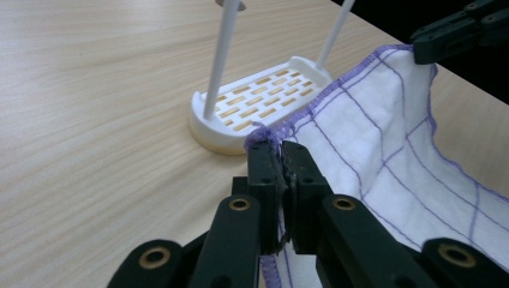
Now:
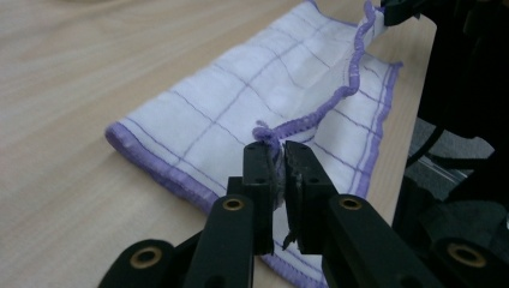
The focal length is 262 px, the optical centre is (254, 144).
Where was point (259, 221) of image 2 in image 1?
on the gripper
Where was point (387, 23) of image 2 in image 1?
moved
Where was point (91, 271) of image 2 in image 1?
out of view
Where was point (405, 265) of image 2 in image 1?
on the gripper
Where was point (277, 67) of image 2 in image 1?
hidden
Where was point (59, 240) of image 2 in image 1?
out of view
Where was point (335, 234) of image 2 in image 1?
on the gripper
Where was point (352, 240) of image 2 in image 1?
on the gripper
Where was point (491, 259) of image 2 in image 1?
on the gripper
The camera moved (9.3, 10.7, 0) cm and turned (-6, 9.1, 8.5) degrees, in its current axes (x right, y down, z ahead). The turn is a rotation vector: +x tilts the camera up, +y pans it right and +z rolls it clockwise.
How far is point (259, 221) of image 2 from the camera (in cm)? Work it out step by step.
In image 1: it moves with the camera, so can't triangulate
Estimated depth ~ 7.6 cm
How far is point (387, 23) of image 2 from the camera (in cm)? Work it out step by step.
In image 1: it moved, so can't triangulate
Estimated depth ~ 23.9 cm
